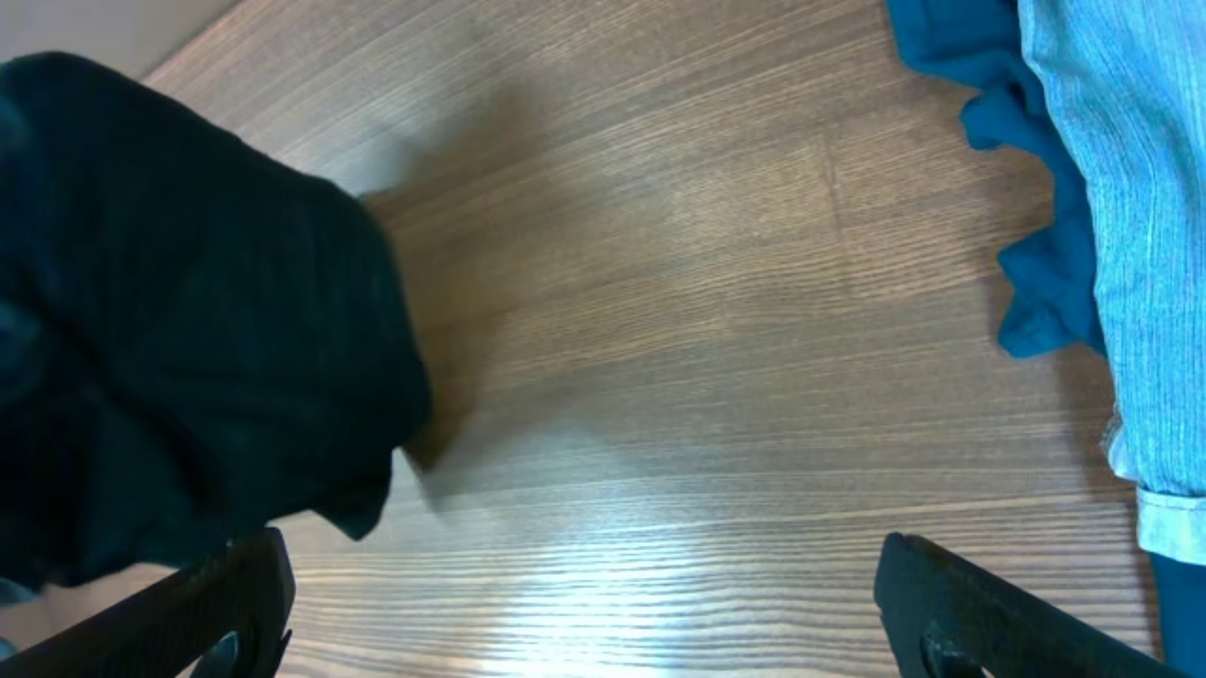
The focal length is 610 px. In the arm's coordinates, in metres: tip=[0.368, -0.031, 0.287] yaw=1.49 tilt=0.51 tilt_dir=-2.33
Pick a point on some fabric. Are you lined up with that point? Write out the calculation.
Fabric: at (956, 34)
Going straight down, the gripper lands at: (797, 342)
Error right in the image ≈ 0.071 m
Error up in the image ≈ 0.161 m
Image right, in the arm's axes = (cos(yaw), sin(yaw)) = (cos(1.49), sin(1.49)) = (0.081, 0.997)
Image up, in the arm's axes = (-sin(yaw), cos(yaw)) = (-0.997, 0.081)
Move = error right * image right + error up * image up = 0.071 * (0.081, 0.997) + 0.161 * (-0.997, 0.081) = (-0.155, 0.084) m
New position = tip + move = (0.368, -0.031) + (-0.155, 0.084) = (0.213, 0.053) m
Length of the move = sqrt((-0.155)^2 + 0.084^2) = 0.176 m
Lined up (within 0.02 m)? 0.176 >= 0.02, so no
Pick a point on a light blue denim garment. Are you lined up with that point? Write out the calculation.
Light blue denim garment: at (1116, 53)
Going straight down, the gripper lands at: (797, 342)
Error right in the image ≈ 0.127 m
Error up in the image ≈ 0.136 m
Image right, in the arm's axes = (cos(yaw), sin(yaw)) = (cos(1.49), sin(1.49)) = (0.081, 0.997)
Image up, in the arm's axes = (-sin(yaw), cos(yaw)) = (-0.997, 0.081)
Move = error right * image right + error up * image up = 0.127 * (0.081, 0.997) + 0.136 * (-0.997, 0.081) = (-0.125, 0.138) m
New position = tip + move = (0.368, -0.031) + (-0.125, 0.138) = (0.243, 0.107) m
Length of the move = sqrt((-0.125)^2 + 0.138^2) = 0.186 m
Lined up (within 0.02 m)? 0.186 >= 0.02, so no
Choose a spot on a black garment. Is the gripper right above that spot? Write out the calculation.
Black garment: at (215, 396)
Going straight down, the gripper lands at: (797, 342)
Error right in the image ≈ -0.281 m
Error up in the image ≈ -0.026 m
Image right, in the arm's axes = (cos(yaw), sin(yaw)) = (cos(1.49), sin(1.49)) = (0.081, 0.997)
Image up, in the arm's axes = (-sin(yaw), cos(yaw)) = (-0.997, 0.081)
Move = error right * image right + error up * image up = -0.281 * (0.081, 0.997) + (-0.026) * (-0.997, 0.081) = (0.003, -0.282) m
New position = tip + move = (0.368, -0.031) + (0.003, -0.282) = (0.371, -0.313) m
Length of the move = sqrt(0.003^2 + (-0.282)^2) = 0.282 m
Lined up (within 0.02 m)? 0.282 >= 0.02, so no
